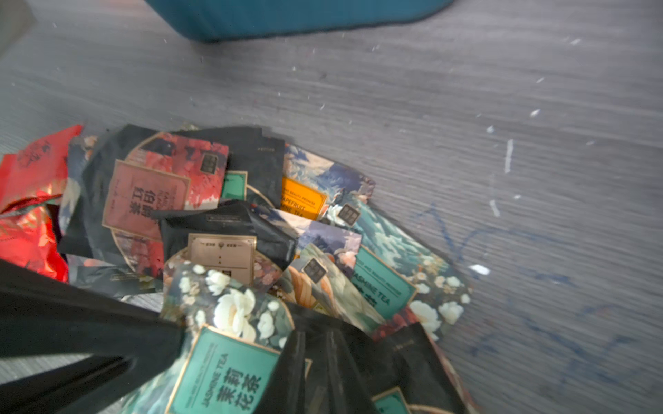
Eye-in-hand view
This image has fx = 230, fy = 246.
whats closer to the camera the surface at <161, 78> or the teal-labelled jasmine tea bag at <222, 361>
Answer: The teal-labelled jasmine tea bag at <222, 361> is the nearer one.
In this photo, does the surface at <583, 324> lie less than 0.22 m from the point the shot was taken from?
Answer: yes
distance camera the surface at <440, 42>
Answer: 13 cm or so.
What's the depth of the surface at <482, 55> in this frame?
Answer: 13 cm.
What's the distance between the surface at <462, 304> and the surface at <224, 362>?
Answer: I get 11 cm.
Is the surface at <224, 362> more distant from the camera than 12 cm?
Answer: no
